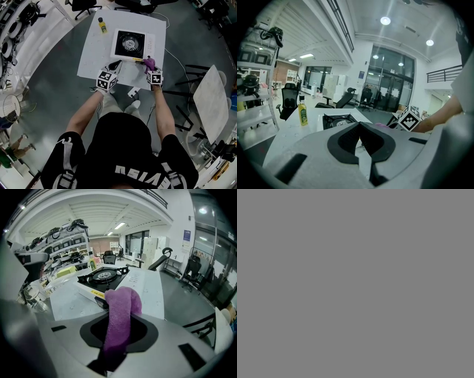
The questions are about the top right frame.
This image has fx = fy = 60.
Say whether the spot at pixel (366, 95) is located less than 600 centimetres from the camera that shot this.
Yes

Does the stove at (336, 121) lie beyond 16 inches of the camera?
No

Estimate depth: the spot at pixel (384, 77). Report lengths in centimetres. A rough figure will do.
338 centimetres

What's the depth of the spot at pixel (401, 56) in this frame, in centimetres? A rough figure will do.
311 centimetres

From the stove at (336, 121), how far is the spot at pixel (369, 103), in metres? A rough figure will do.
2.59 metres

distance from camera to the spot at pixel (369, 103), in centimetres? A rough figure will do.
278 centimetres

